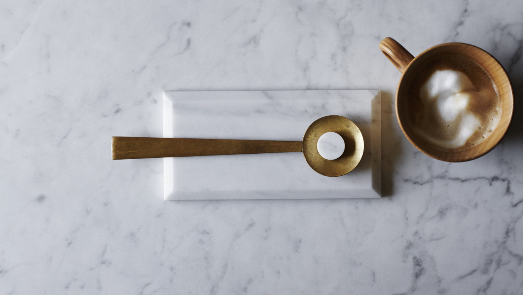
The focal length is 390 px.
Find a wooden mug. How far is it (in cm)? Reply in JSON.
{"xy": [410, 96], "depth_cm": 26.6}
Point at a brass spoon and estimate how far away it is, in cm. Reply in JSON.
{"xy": [252, 147], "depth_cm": 27.8}
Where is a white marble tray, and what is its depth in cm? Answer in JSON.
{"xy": [266, 126], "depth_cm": 28.3}
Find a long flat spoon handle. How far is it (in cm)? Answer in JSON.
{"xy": [194, 147], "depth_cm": 27.8}
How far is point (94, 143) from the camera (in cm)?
29.2
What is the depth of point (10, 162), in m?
0.294
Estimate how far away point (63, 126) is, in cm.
29.3
